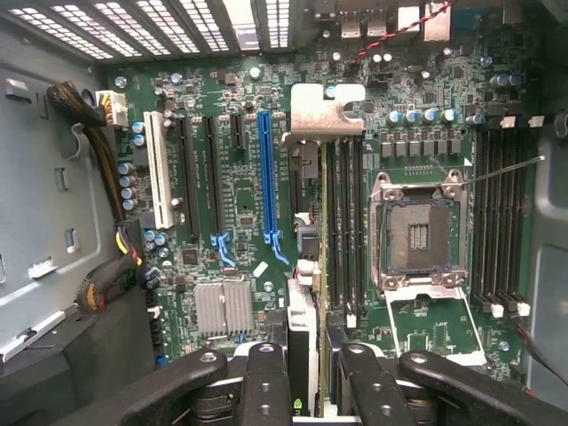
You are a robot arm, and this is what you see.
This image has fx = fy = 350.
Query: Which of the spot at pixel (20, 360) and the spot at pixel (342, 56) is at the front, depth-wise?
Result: spot at pixel (20, 360)
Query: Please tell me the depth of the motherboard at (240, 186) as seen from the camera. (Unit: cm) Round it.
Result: 27
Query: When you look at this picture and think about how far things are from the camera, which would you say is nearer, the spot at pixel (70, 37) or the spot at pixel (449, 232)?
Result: spot at pixel (70, 37)
